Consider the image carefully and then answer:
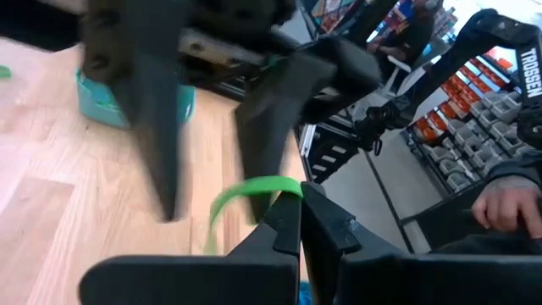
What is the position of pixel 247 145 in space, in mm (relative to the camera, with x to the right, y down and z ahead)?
(-13, -5, 137)

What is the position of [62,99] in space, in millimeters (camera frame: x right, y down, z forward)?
(-297, -79, 382)

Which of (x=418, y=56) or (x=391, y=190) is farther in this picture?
(x=418, y=56)

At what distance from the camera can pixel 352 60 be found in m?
0.144

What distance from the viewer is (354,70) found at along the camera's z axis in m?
0.145

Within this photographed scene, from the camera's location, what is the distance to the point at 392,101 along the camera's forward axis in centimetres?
72.5

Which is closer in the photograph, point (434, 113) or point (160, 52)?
point (160, 52)

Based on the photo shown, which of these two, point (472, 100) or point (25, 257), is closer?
point (25, 257)

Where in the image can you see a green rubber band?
[264,184]

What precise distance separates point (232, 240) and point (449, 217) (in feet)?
6.995

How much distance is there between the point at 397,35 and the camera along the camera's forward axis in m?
2.758

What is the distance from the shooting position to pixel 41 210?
287 mm

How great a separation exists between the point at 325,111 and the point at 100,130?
340mm

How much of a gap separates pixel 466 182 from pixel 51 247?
3.378 m

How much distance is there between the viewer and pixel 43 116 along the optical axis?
35.2cm

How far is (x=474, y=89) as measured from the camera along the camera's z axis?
3111 millimetres

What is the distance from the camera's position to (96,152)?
36.0 centimetres

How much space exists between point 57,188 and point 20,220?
4.6 centimetres
